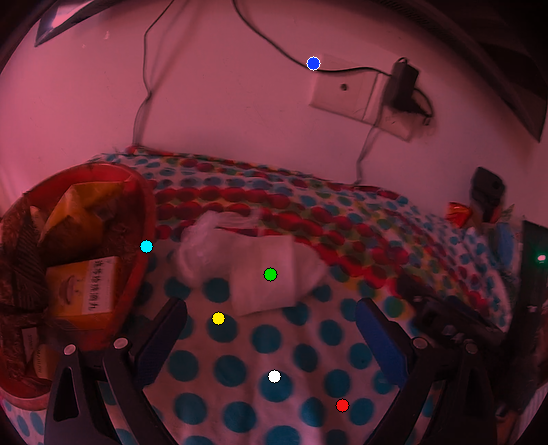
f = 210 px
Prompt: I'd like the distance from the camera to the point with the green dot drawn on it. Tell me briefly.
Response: Around 14.6 cm.

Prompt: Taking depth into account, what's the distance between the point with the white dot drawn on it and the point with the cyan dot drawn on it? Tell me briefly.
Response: 13.6 cm or so.

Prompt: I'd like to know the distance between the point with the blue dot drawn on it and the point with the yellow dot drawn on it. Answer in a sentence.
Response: My estimate is 32.0 cm.

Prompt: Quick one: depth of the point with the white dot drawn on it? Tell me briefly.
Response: Estimated at 12.6 cm.

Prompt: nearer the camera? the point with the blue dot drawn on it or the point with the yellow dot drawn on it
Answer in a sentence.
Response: It looks like the point with the yellow dot drawn on it is nearer.

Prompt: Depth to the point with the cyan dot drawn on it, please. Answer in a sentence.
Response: The point with the cyan dot drawn on it sits about 14.2 cm away.

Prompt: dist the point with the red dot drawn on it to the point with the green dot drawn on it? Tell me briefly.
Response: Best guess: 12.0 cm.

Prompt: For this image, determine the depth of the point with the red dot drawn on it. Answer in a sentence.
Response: The point with the red dot drawn on it sits about 11.4 cm away.

